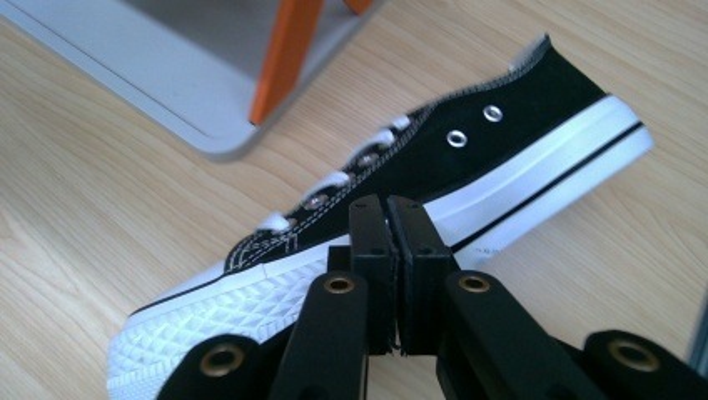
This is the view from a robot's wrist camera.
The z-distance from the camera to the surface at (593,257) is 8.4 inches.
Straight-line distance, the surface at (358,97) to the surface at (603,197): 6.6 inches.
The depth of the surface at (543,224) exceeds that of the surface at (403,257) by 5.4 inches.
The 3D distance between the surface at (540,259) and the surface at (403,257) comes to 6.5 inches.
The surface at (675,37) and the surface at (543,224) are 7.8 inches apart.
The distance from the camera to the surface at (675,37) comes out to 10.8 inches.
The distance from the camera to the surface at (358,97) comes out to 9.4 inches.
